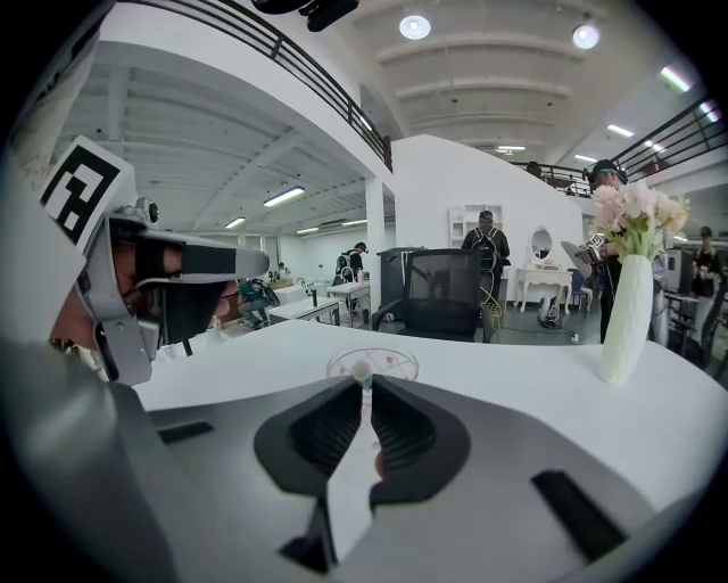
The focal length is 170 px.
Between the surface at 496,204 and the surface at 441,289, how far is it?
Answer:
Roughly 3.13 m
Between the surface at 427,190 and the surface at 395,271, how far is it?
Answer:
Roughly 2.17 m
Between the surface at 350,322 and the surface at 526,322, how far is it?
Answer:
Roughly 2.92 m
